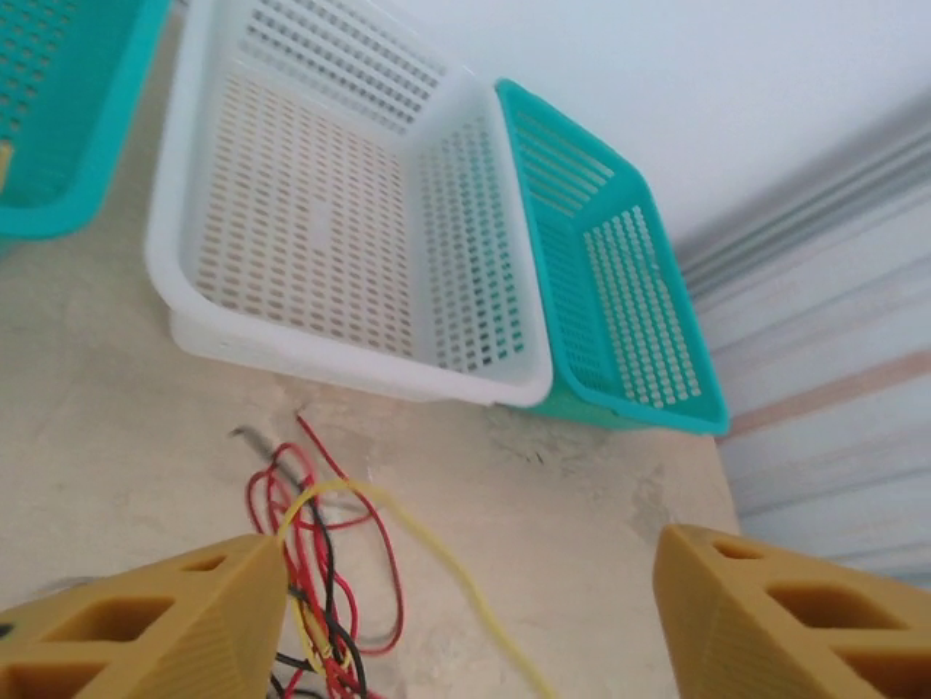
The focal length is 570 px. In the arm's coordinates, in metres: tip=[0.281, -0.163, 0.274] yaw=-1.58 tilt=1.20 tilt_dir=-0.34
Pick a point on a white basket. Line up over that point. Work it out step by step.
White basket: pixel (338, 241)
Going straight down, the gripper lands at: (88, 674)
Gap right in the image ≈ 0.069 m
Gap up in the image ≈ 0.311 m
Image right, in the arm's axes = (cos(yaw), sin(yaw)) = (cos(-1.58), sin(-1.58)) = (-0.009, -1.000)
Image up, in the arm's axes = (-sin(yaw), cos(yaw)) = (1.000, -0.009)
Move = gap right × image right + gap up × image up = 0.069 × (-0.009, -1.000) + 0.311 × (1.000, -0.009) = (0.310, -0.072) m
Target = tip + move = (0.281, -0.163) + (0.310, -0.072) = (0.591, -0.235) m
Distance to move = √(0.310² + (-0.072)²) = 0.318 m
Lined up before the move (within 0.02 m)? 0.318 ≥ 0.02, so no
